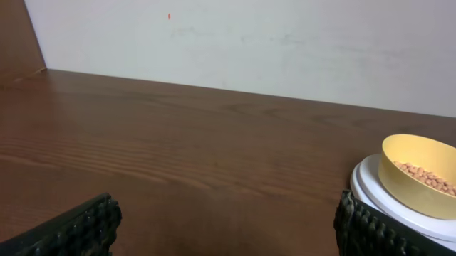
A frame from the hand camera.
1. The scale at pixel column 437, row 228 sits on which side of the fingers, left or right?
right
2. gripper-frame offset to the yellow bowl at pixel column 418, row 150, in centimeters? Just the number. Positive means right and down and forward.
[26.5, 9.7, 20.4]
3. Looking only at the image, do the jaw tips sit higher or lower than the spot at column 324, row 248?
Higher.
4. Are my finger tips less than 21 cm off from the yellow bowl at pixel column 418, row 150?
No.
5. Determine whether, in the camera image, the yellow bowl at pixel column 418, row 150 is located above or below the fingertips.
Above.
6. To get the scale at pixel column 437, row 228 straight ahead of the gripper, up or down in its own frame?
down
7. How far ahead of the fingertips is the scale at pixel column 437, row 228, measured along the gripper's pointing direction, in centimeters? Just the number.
10.8
